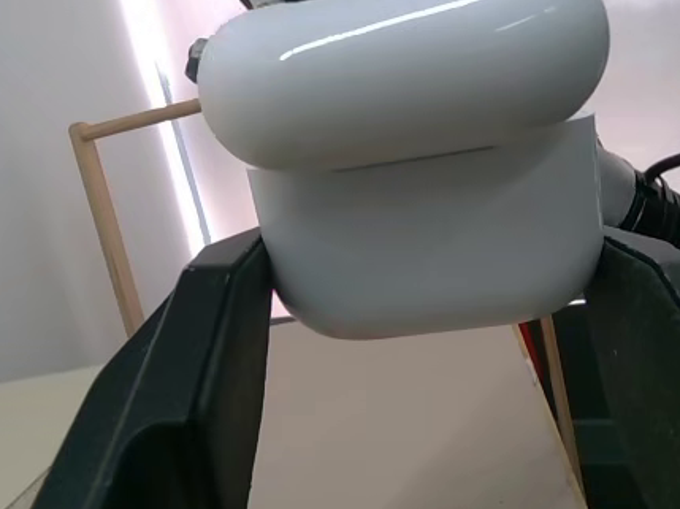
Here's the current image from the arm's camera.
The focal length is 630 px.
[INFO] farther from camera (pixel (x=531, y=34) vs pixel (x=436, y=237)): pixel (x=436, y=237)
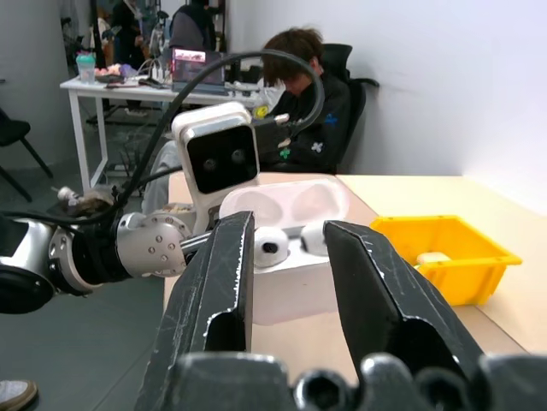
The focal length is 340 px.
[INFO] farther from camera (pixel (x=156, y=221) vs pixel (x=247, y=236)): pixel (x=156, y=221)
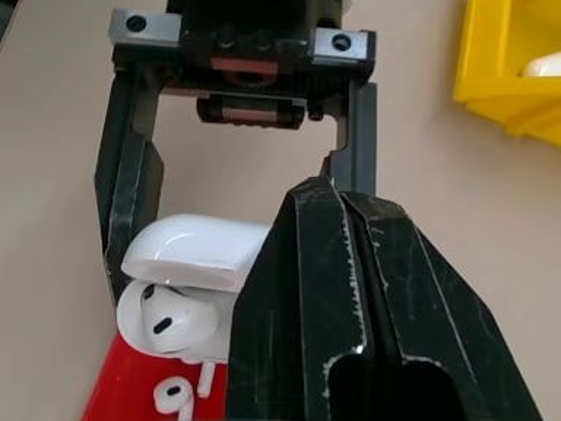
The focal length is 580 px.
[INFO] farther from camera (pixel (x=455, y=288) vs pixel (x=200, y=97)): pixel (x=200, y=97)
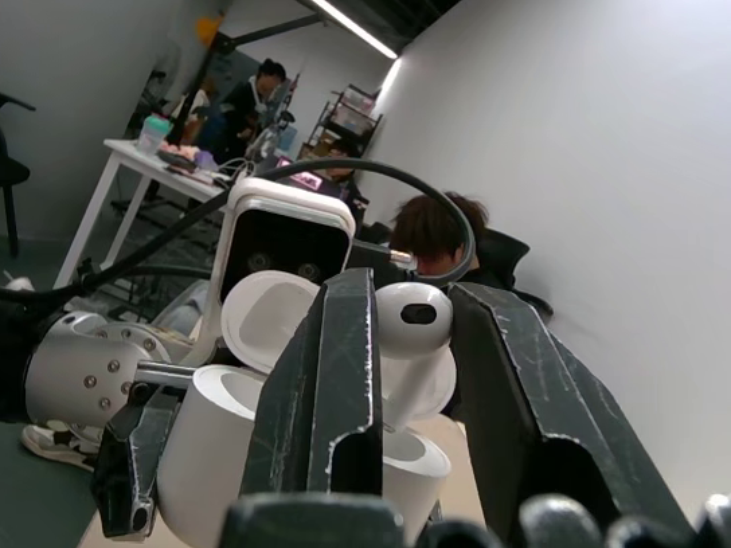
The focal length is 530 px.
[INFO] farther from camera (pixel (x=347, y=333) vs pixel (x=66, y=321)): pixel (x=66, y=321)
